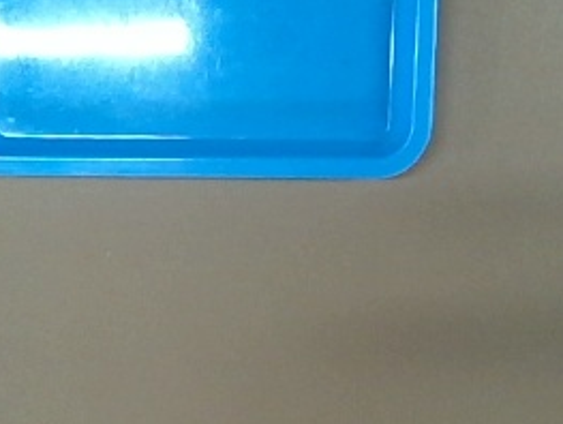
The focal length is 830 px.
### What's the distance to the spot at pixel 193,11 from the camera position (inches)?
Maybe 23.0 in.

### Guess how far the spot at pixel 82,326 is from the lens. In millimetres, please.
Depth: 613 mm.

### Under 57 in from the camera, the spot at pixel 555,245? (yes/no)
Yes.

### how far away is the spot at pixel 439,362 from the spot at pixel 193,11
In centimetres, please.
They're about 31.2 cm apart.

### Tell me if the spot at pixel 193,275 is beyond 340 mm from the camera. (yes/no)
Yes.

